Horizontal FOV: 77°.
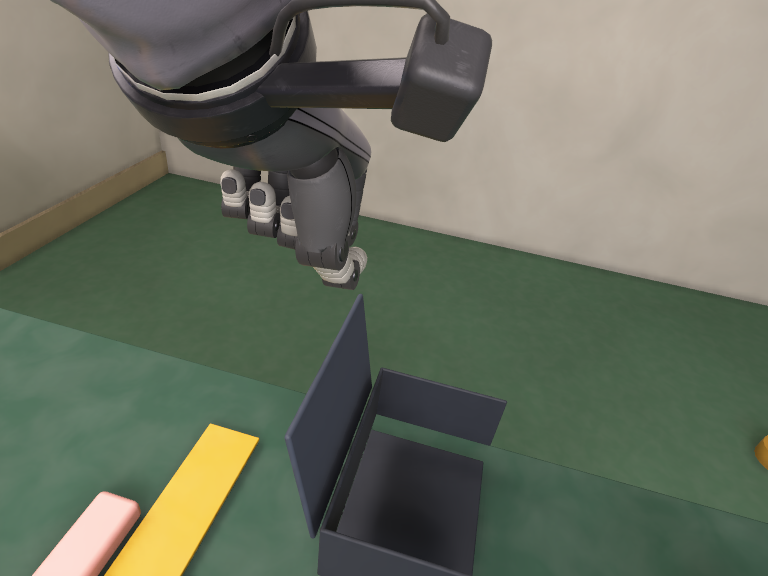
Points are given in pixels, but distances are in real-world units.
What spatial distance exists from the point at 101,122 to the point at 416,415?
7.340 ft

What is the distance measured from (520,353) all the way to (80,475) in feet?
4.969

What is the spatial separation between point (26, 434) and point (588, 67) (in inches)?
79.99

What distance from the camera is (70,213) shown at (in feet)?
6.617

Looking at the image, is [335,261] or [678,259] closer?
[335,261]

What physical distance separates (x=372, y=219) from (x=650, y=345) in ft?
4.412

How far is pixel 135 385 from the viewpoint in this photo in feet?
1.584

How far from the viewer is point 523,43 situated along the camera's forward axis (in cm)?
184.4

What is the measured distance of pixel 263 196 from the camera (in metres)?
0.242

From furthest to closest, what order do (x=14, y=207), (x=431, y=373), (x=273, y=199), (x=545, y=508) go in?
(x=14, y=207) > (x=431, y=373) > (x=545, y=508) > (x=273, y=199)

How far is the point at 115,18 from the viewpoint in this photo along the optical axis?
10.2 centimetres

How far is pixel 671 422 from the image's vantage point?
153.3 cm

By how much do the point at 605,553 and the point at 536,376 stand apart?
1.284 m

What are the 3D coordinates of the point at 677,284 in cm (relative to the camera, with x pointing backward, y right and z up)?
(-221.9, 135.4, 1.6)

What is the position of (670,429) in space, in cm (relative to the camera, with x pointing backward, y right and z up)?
(-150.8, 89.9, -44.4)

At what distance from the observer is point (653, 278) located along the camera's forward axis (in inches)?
87.87

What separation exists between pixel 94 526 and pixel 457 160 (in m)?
2.027

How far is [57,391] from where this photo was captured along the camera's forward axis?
466 millimetres

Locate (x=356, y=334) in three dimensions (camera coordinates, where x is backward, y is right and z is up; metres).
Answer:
(-0.363, -0.021, -0.035)

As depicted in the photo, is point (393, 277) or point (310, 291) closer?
point (310, 291)

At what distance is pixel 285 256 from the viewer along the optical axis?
205.7 centimetres

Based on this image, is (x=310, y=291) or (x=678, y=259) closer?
(x=310, y=291)

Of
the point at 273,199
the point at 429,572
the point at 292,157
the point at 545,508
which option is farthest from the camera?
the point at 545,508
